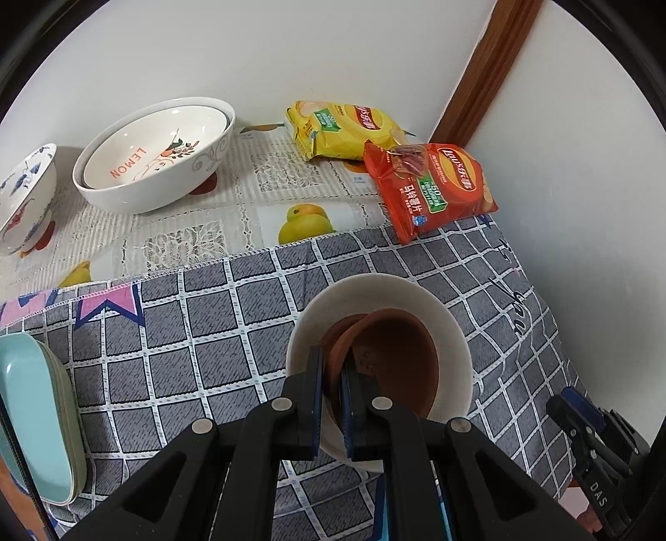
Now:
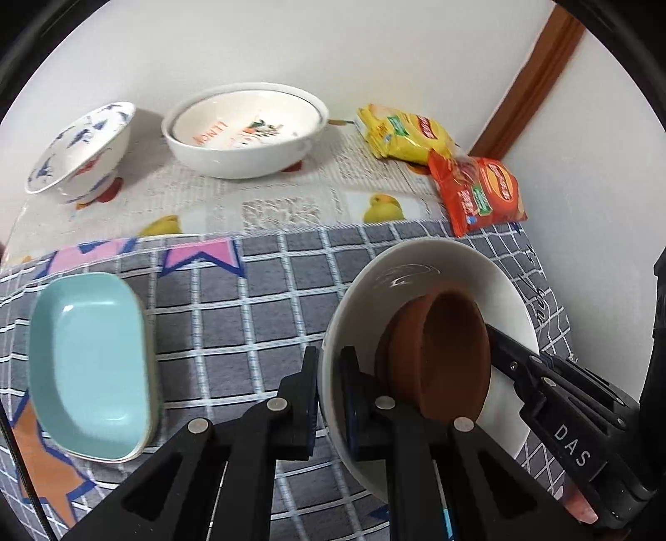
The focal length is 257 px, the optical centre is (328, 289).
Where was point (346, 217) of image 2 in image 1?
[258, 240]
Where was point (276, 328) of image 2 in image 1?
[175, 381]
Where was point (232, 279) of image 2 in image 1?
[134, 328]
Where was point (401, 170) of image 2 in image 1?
[336, 171]
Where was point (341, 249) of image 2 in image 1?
[246, 281]
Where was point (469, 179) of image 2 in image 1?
[414, 171]
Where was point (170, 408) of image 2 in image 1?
[96, 458]
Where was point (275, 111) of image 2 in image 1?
[191, 127]
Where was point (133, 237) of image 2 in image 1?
[55, 288]
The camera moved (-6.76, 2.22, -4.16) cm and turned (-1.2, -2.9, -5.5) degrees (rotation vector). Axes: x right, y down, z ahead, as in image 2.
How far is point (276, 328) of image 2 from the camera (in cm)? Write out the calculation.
Same point in image 1: (175, 381)
Lens distortion: too large to triangulate
Estimated depth ~ 20.2 cm
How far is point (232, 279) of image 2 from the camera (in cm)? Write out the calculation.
Same point in image 1: (134, 328)
Lens distortion: too large to triangulate
Estimated depth ~ 21.0 cm
